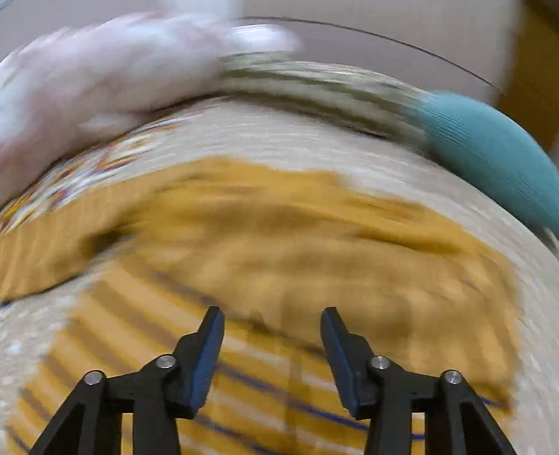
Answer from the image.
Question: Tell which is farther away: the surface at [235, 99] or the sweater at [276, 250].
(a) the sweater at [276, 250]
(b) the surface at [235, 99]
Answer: b

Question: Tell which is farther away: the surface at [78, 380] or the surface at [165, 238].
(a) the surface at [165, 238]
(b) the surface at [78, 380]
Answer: a

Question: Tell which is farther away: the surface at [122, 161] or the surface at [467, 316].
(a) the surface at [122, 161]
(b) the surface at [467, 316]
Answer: a

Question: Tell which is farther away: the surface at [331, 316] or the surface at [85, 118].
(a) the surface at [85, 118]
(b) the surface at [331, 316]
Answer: a

